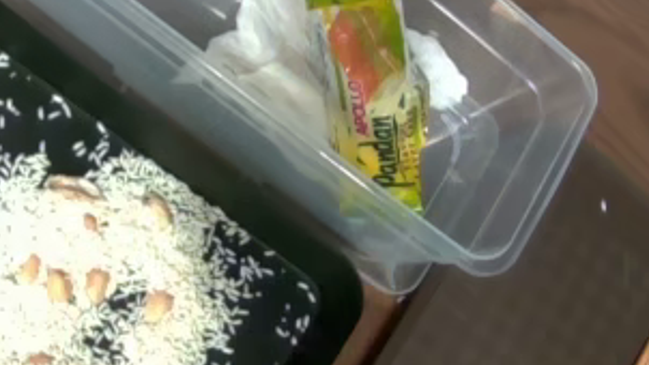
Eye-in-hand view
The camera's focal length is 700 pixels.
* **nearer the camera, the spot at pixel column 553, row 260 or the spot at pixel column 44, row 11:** spot at pixel column 44, row 11
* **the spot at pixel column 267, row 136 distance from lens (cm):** 34.7
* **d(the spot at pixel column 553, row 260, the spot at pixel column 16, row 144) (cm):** 33.7
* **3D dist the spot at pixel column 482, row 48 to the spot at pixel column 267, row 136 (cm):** 13.8
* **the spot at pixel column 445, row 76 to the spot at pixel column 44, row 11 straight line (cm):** 22.9
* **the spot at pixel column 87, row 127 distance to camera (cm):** 37.8
